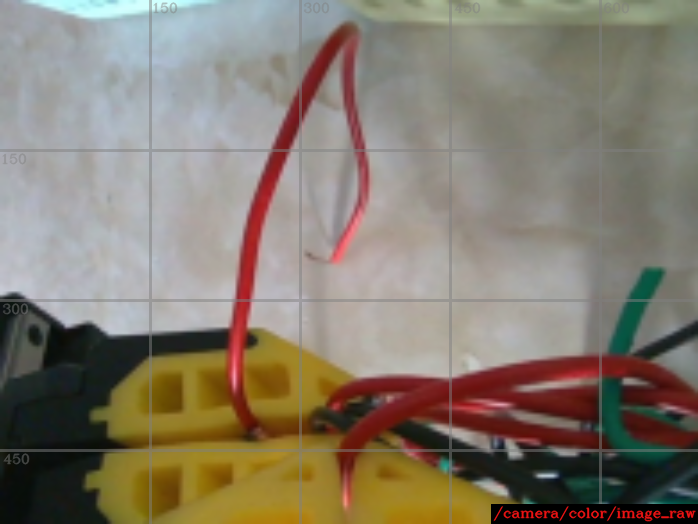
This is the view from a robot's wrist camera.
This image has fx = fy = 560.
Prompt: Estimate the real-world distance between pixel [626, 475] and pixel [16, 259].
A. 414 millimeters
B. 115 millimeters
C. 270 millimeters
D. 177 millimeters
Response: A. 414 millimeters

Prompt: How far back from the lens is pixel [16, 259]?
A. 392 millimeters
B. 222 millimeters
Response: A. 392 millimeters

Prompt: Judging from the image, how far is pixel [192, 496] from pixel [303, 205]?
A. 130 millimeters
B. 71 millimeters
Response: A. 130 millimeters

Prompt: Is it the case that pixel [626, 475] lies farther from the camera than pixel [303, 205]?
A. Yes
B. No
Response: B. No

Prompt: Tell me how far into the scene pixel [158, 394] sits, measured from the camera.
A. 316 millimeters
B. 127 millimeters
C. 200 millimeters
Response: B. 127 millimeters

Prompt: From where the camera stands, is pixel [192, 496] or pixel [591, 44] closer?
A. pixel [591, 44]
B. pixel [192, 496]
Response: B. pixel [192, 496]

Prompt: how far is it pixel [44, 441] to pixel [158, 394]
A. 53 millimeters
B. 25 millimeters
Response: B. 25 millimeters

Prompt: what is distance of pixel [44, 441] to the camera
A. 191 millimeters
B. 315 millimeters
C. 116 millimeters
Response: C. 116 millimeters

